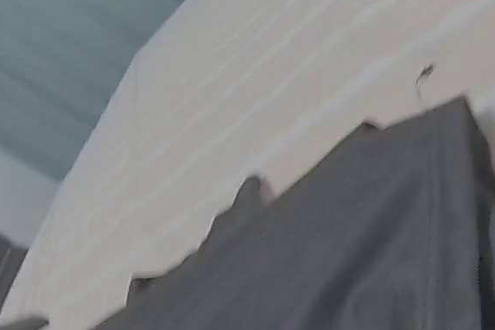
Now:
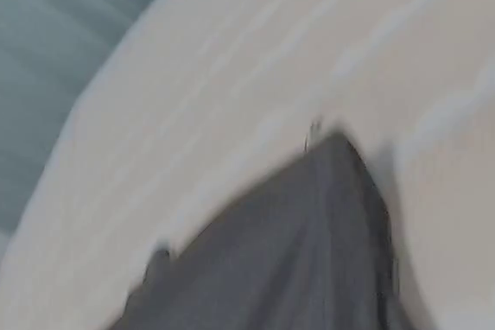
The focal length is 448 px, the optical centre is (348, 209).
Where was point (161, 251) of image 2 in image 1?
[254, 180]
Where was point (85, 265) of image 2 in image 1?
[157, 198]
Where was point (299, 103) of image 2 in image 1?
[407, 51]
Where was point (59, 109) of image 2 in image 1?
[118, 60]
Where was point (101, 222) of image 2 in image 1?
[175, 159]
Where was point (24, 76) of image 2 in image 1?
[88, 25]
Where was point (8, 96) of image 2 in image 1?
[69, 43]
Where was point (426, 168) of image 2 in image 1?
out of view
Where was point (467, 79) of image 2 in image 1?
out of view
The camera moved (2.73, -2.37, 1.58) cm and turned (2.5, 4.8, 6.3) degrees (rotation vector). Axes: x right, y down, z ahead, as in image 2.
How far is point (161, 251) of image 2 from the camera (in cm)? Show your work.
In image 1: (254, 180)
Lens distortion: too large to triangulate
Depth by eye: about 26.1 cm
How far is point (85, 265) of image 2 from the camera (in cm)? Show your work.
In image 1: (157, 198)
Lens distortion: too large to triangulate
Depth by eye: about 38.3 cm
